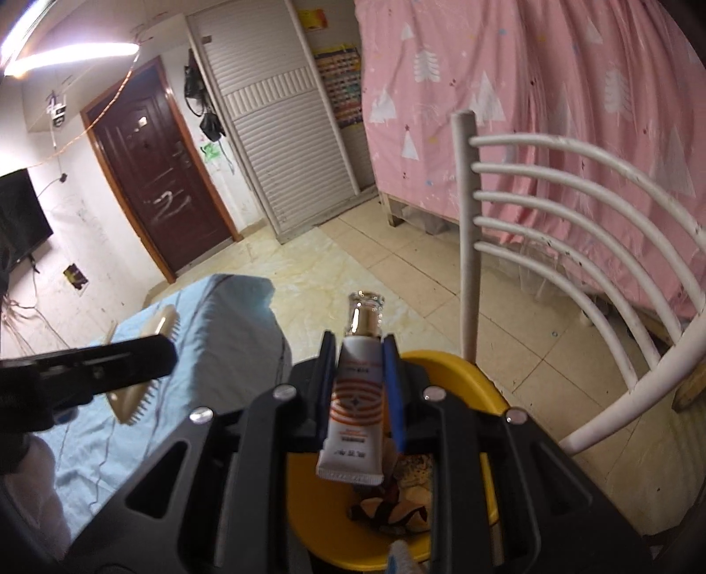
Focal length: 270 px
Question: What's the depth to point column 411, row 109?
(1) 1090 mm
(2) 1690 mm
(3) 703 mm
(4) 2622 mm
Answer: 1

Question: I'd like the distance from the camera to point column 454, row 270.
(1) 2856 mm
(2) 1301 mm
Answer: 2

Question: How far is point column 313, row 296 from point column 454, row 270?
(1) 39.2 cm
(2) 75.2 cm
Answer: 2

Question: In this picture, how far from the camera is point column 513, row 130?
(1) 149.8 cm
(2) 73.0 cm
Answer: 2

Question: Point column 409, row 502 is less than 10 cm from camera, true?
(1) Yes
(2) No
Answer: 2

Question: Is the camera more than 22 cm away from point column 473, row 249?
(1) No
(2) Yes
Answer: 2

